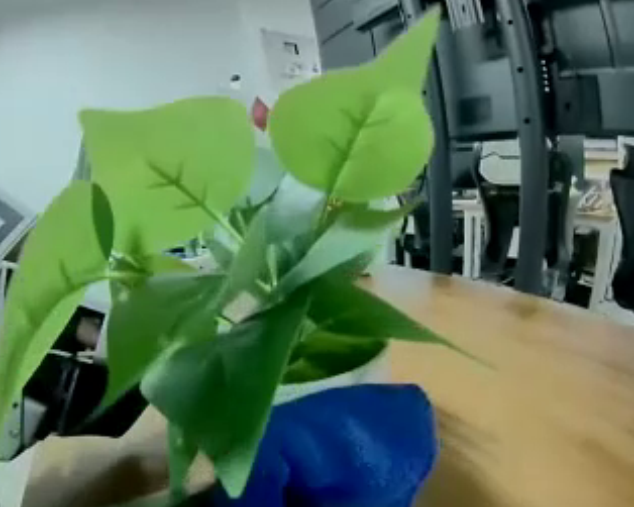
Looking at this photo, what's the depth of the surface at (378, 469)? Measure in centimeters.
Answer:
9.1
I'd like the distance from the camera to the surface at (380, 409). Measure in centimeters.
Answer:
10.5
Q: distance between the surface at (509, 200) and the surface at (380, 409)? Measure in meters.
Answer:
1.814
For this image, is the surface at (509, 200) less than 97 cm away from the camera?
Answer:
No
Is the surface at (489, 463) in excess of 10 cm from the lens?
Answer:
Yes
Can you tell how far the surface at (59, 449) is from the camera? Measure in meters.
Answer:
0.161
